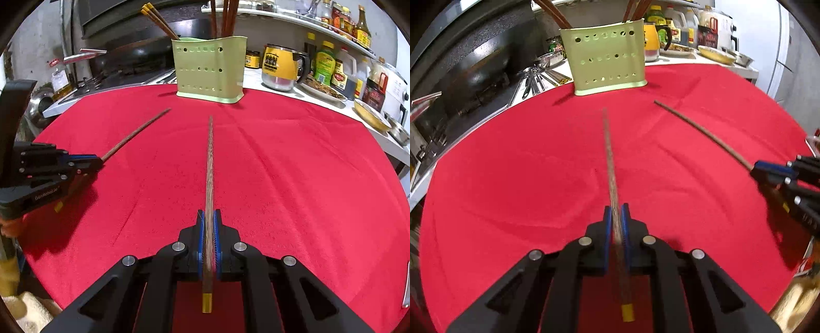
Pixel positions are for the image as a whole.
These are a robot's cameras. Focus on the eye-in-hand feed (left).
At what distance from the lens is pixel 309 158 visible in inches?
7.11

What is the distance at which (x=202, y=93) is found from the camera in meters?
0.304

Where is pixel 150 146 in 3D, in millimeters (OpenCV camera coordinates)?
(-73, -27, 204)

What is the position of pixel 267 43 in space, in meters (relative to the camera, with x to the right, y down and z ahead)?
(0.285, -0.589, 0.548)

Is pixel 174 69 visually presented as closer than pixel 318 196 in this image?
No

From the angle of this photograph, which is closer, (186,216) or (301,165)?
(186,216)

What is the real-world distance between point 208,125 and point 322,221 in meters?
0.196

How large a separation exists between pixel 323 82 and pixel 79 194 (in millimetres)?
903

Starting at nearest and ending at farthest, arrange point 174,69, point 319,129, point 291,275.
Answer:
point 291,275 < point 319,129 < point 174,69

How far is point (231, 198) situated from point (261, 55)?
0.754 m

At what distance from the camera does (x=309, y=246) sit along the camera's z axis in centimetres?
10.4

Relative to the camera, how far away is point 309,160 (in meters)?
0.178

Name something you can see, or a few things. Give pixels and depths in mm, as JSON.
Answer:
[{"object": "red cloth", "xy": [297, 167], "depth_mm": 170}, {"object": "yellow mug", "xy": [280, 67], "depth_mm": 324}, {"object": "pale green perforated utensil holder", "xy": [210, 69], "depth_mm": 259}]

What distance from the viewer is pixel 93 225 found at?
12.4 centimetres

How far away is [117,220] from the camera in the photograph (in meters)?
0.129

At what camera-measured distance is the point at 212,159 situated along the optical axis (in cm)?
17.6

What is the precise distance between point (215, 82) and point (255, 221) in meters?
0.255

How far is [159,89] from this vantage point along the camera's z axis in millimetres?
381
